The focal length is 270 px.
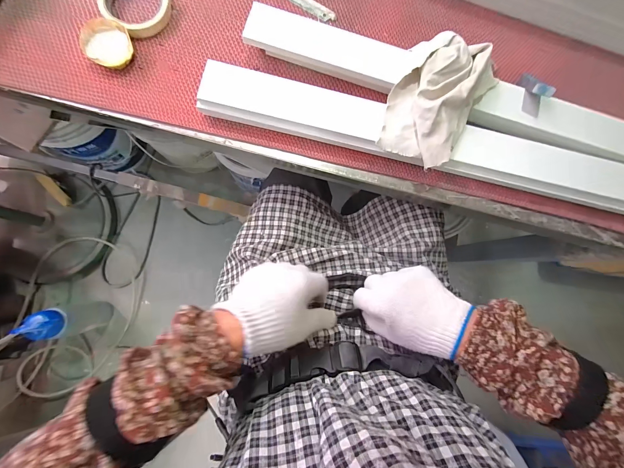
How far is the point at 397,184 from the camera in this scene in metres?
0.410

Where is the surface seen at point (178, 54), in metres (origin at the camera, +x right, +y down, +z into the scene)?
(-0.198, -0.265, 0.400)

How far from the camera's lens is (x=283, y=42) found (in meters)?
0.386

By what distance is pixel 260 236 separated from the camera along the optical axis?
0.465 metres

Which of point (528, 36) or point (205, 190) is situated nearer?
point (528, 36)

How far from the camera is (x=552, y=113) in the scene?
1.301ft

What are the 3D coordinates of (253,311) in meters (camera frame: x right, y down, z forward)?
(-0.054, 0.072, 0.254)

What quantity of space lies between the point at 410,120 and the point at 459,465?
37.1cm

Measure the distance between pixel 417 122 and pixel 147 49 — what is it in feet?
1.312

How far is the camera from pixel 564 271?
106.4 cm

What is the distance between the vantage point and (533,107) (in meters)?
0.402

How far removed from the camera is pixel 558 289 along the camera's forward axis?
3.649 ft

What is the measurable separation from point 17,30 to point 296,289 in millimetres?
529

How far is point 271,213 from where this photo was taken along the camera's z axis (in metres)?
0.472

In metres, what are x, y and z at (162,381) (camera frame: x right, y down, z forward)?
(-0.117, 0.116, 0.213)

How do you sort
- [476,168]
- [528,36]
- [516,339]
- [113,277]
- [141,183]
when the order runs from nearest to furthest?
1. [516,339]
2. [476,168]
3. [528,36]
4. [141,183]
5. [113,277]

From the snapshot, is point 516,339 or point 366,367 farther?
point 366,367

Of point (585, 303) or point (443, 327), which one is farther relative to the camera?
point (585, 303)

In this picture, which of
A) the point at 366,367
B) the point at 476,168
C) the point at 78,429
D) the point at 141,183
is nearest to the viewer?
the point at 78,429

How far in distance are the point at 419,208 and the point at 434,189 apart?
55 mm

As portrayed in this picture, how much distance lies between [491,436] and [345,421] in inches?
5.34

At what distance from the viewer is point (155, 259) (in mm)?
1031

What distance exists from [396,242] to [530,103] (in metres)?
0.281
